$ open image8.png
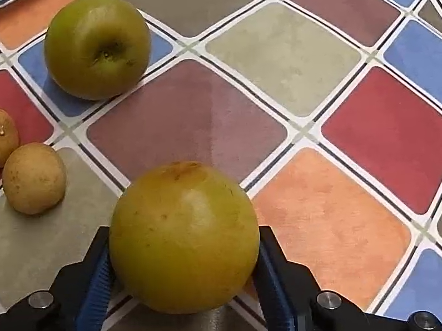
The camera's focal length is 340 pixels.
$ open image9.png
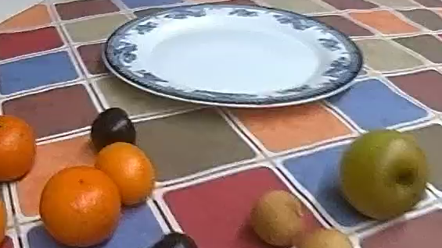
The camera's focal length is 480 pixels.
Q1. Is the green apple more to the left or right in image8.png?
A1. left

